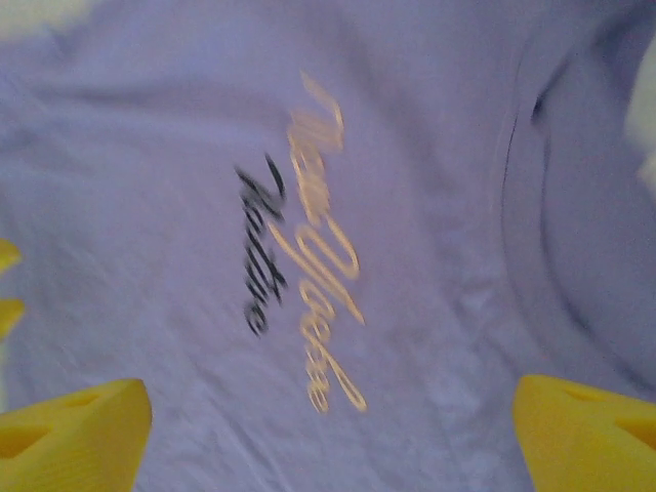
- Can you tell how far the spot at pixel (408, 86) is from the camera?
- 20.6 centimeters.
- what depth is the spot at pixel (108, 321) at
- It's about 35.4 centimeters away.
- What's the depth of the spot at pixel (579, 209) in this frame?
- 17.1 centimeters or so.
- Need to know the nearer one: the spot at pixel (210, 335) or the spot at pixel (329, 25).
- That's the spot at pixel (329, 25).
- Can you estimate how far the spot at pixel (210, 335) is from the spot at pixel (579, 209)?
- Best guess: 23.8 centimeters.
